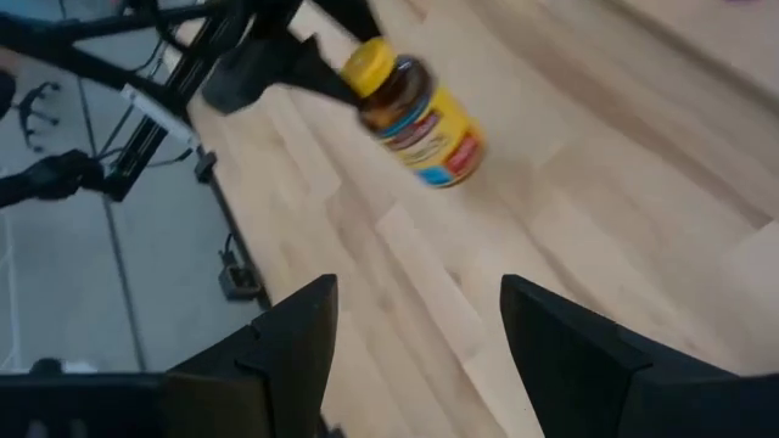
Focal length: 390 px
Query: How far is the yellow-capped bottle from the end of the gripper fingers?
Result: 8.6 inches
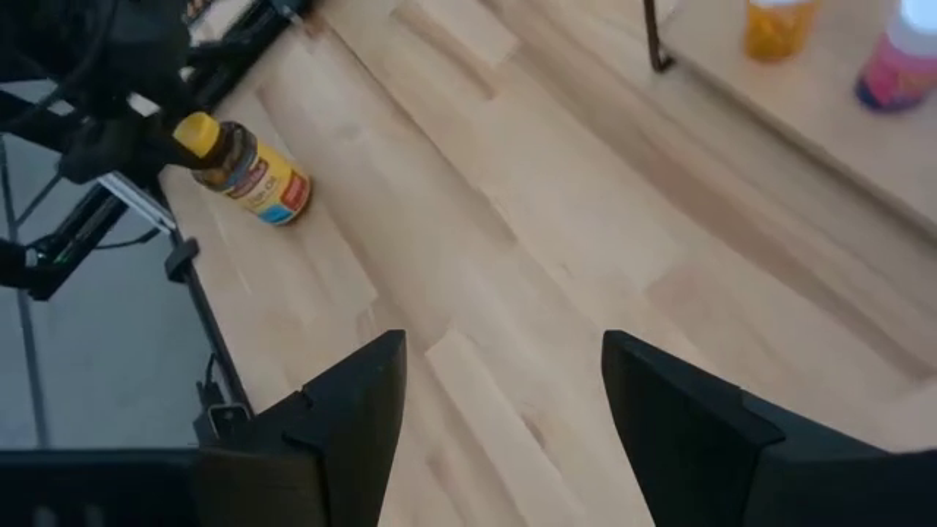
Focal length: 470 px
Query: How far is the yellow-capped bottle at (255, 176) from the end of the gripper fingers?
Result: 17.7 inches
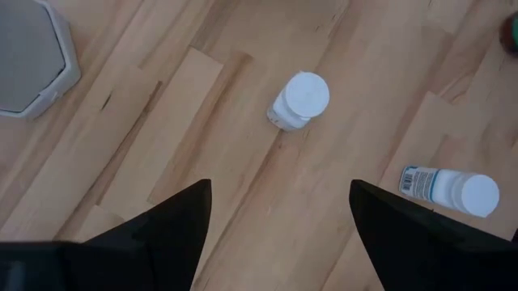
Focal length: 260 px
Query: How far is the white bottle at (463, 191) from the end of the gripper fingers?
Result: 8.9 inches
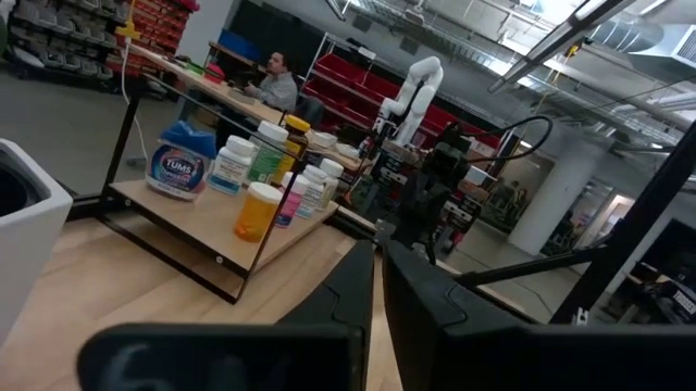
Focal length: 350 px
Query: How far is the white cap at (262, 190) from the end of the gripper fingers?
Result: 13.3 inches
